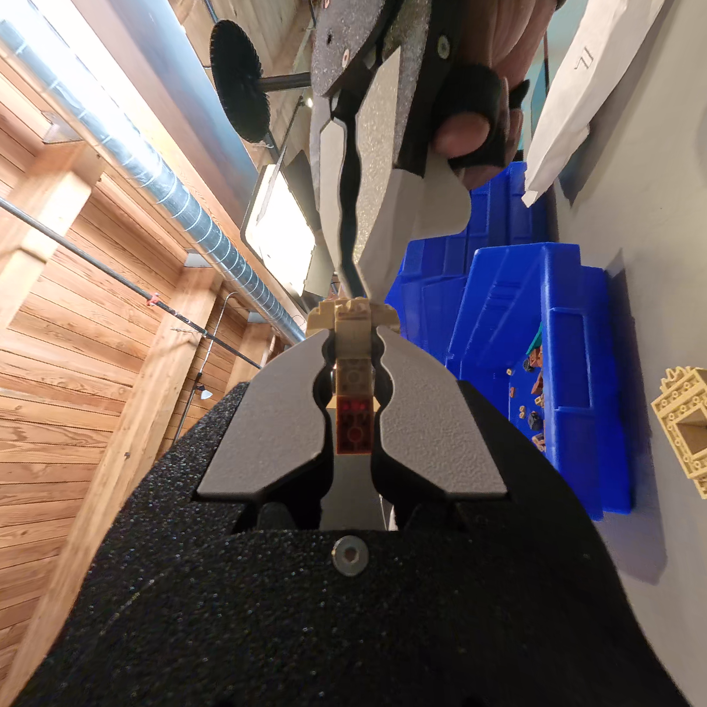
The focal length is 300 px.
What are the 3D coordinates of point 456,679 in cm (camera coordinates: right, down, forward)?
(1.3, 4.2, 3.8)

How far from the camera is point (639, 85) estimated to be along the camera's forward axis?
229 millimetres

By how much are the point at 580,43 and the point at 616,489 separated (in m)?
0.43

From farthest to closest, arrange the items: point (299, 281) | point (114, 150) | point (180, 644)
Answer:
point (114, 150) → point (299, 281) → point (180, 644)

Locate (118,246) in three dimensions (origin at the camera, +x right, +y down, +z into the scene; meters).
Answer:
(-1.894, -0.862, 2.390)

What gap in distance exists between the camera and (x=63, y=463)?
2.18m

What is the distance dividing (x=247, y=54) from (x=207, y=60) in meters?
2.41

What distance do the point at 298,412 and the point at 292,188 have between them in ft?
2.64

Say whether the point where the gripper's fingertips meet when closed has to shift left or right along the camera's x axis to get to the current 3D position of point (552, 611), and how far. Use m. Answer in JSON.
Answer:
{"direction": "right", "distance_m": 0.030}

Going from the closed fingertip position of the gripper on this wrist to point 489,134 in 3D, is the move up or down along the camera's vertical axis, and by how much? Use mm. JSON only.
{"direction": "up", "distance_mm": 79}

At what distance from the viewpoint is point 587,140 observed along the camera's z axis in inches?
12.05

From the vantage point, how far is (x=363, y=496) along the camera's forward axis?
1.915ft

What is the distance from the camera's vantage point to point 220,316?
3570 millimetres

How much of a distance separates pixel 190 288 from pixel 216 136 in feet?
4.63

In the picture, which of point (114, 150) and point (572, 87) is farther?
point (114, 150)

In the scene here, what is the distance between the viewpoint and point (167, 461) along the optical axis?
7.0 centimetres

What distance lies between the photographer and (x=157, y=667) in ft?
0.13

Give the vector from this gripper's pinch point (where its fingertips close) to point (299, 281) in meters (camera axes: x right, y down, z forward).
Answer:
(-0.154, -0.197, 0.710)

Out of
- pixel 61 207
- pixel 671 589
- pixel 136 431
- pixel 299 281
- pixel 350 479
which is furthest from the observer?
pixel 136 431

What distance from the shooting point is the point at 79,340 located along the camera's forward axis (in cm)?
219.1

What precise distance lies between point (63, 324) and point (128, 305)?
493 millimetres

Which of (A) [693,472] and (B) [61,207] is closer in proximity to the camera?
(A) [693,472]

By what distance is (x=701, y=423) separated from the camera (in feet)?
0.47

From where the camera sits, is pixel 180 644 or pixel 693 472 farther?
pixel 693 472

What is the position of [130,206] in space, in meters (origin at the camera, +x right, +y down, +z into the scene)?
(-1.839, -1.212, 2.450)

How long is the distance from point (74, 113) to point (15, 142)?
78.6 cm

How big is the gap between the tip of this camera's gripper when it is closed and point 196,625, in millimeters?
115
